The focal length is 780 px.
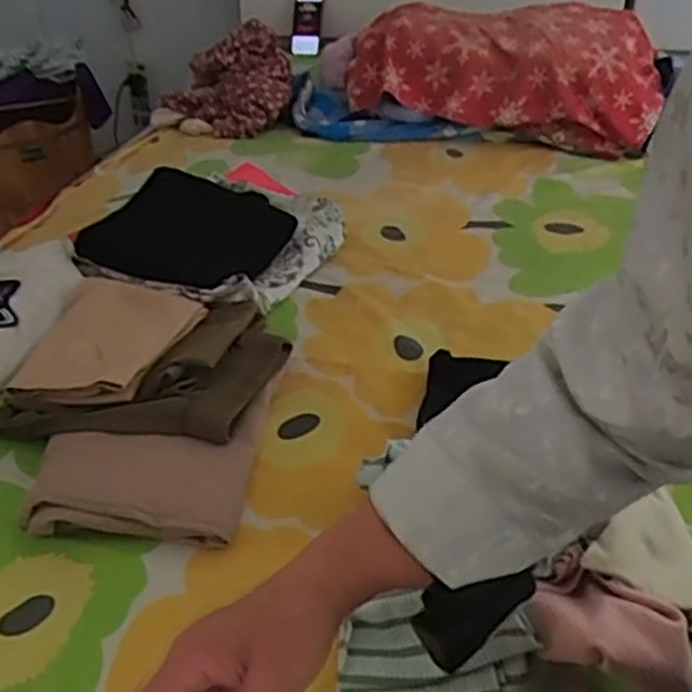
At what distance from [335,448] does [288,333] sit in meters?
0.261

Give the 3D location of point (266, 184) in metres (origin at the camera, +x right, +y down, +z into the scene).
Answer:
(-0.129, -0.262, 1.262)

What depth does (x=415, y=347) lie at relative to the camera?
95.9cm

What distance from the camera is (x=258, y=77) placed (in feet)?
5.223

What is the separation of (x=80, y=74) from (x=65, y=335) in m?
1.655

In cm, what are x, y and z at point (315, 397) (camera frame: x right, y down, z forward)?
(-3.5, 5.9, 90.2)

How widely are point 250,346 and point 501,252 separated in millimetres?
454

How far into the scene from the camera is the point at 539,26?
146.8 cm

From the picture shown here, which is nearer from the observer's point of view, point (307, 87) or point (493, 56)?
point (493, 56)

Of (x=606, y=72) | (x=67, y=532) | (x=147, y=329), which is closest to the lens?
(x=67, y=532)

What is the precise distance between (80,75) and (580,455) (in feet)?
7.294

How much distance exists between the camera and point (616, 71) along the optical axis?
1425 millimetres

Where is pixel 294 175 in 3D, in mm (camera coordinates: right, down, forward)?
(-92, -306, 1399)

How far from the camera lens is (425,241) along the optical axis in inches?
48.22

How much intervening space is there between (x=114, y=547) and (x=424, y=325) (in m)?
0.475

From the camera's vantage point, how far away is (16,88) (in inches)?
76.31

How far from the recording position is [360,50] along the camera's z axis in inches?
59.90

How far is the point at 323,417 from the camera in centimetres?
87.0

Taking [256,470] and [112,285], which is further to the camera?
[112,285]

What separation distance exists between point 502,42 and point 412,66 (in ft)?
0.575

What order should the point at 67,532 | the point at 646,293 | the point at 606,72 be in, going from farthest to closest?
the point at 606,72 → the point at 67,532 → the point at 646,293

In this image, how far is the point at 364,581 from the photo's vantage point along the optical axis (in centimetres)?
41.4

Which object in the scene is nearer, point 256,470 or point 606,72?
point 256,470
